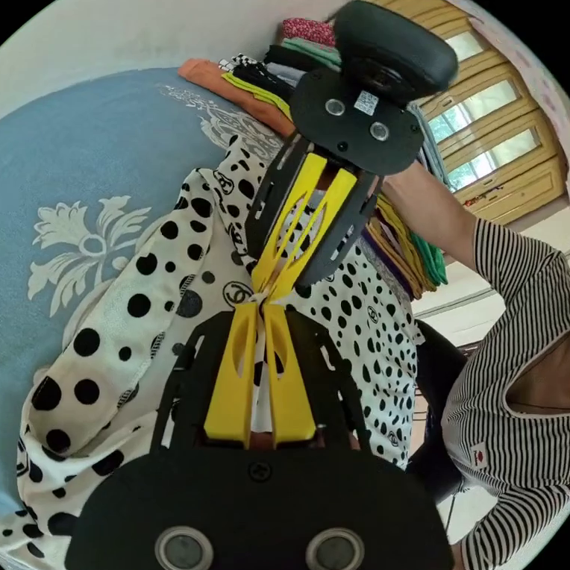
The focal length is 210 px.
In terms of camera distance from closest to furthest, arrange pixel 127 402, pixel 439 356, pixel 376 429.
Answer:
pixel 127 402 → pixel 376 429 → pixel 439 356

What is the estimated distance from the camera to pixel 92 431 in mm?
90

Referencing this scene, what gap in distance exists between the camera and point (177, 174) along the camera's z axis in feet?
0.854

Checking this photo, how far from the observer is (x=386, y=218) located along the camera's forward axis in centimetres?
58.1

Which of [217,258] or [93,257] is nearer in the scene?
[93,257]

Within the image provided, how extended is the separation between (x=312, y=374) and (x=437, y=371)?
2.538ft

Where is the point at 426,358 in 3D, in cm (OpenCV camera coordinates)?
(51.0, 24.0, 62.5)

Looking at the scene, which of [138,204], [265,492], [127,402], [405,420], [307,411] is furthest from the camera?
[405,420]

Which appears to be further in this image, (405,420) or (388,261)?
(388,261)

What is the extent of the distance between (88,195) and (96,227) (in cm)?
5.2

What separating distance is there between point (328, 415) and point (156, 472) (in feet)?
0.190

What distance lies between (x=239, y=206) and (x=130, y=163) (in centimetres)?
17.3

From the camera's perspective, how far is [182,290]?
0.679 ft

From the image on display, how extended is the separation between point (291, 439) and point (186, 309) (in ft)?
0.600

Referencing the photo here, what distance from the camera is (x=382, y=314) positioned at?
1.639ft

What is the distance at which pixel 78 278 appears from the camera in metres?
0.135

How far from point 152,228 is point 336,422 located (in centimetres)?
25.0

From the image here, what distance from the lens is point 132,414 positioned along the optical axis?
0.408 feet

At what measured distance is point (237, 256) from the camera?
0.276 meters

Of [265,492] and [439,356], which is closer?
[265,492]

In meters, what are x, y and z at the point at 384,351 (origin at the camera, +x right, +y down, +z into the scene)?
(0.238, 0.149, 0.450)

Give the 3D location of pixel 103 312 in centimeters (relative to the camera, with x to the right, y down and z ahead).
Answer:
(-15.7, 1.9, 13.8)

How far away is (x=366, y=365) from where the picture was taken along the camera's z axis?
1.221 ft
